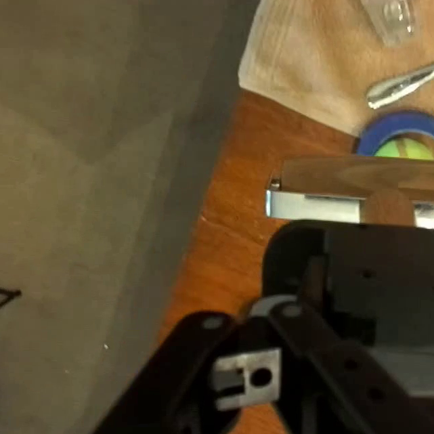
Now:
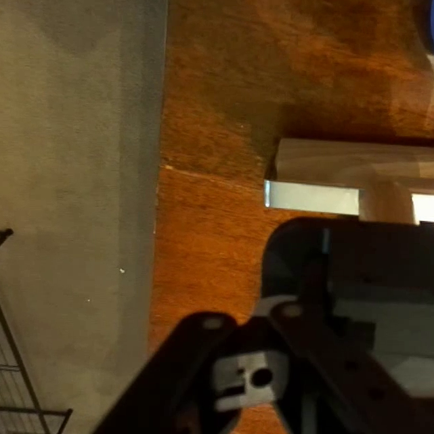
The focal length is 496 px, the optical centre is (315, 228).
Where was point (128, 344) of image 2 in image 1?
[89, 422]
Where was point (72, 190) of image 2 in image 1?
[86, 265]
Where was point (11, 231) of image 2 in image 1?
[20, 292]
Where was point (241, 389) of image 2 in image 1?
on the gripper
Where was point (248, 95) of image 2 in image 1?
[258, 186]
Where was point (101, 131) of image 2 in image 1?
[126, 220]
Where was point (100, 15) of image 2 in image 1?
[151, 135]
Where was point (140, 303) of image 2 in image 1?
[113, 380]
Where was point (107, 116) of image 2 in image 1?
[134, 209]
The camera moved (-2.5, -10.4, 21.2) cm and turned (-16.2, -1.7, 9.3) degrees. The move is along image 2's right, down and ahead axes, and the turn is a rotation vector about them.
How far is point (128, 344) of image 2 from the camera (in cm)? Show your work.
Same point in image 1: (89, 422)
Lens distortion: small
Corrected for the turn = (89, 422) rotated by (16.2, 1.7, -9.3) degrees = (143, 301)
Parallax in y = 301 - 344 = -43 px
Pixels from centre = 301 - 228 = 73 px
Depth = (focal length * move down - pixels from centre * move ahead) / parallax = (496 * (-10.4) - 73 * 21.2) / (-43) = (-5158.4 - 1547.6) / (-43) = -6706 / (-43) = 156.0 cm
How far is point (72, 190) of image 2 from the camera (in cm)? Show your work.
Same point in image 1: (86, 265)
Lens distortion: small
Corrected for the turn = (86, 265) rotated by (16.2, 1.7, -9.3) degrees = (99, 160)
Parallax in y = 160 - 190 = -30 px
Pixels from centre = 160 - 228 = -68 px
Depth = (focal length * move down - pixels from centre * move ahead) / parallax = (496 * (-10.4) - (-68) * 21.2) / (-30) = (-5158.4 - (-1441.6)) / (-30) = -3716.8 / (-30) = 123.9 cm
